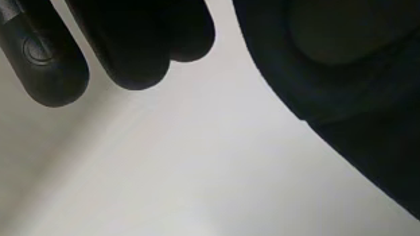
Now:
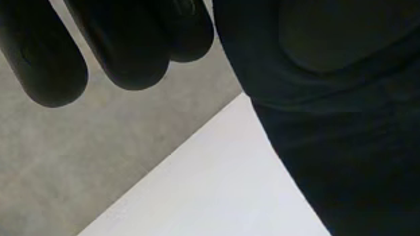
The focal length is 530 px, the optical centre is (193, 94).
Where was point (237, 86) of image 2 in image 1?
hidden
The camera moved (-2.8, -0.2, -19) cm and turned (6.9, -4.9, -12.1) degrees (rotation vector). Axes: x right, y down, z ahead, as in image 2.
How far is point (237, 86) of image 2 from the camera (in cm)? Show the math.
Same point in image 1: hidden, so can't triangulate
Depth by eye ≈ 85.8 cm
